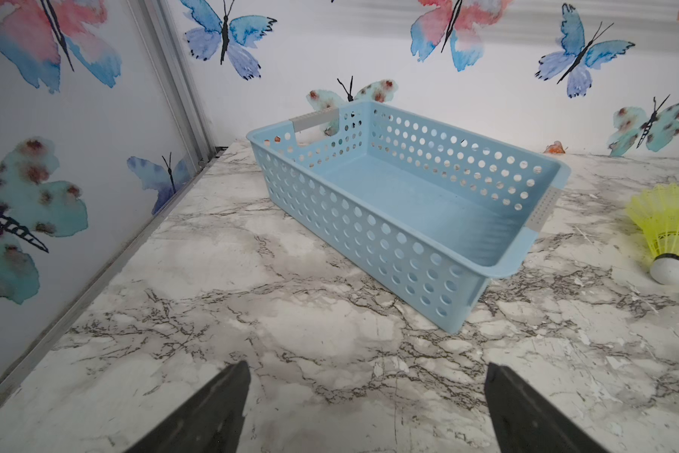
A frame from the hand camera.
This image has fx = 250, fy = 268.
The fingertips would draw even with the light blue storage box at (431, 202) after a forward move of 26.7 cm.
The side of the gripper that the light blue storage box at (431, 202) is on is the right.
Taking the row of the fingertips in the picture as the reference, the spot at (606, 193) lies above it.
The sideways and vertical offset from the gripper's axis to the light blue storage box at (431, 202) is 9.1 cm right and 3.7 cm down.
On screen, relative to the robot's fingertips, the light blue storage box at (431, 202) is higher.
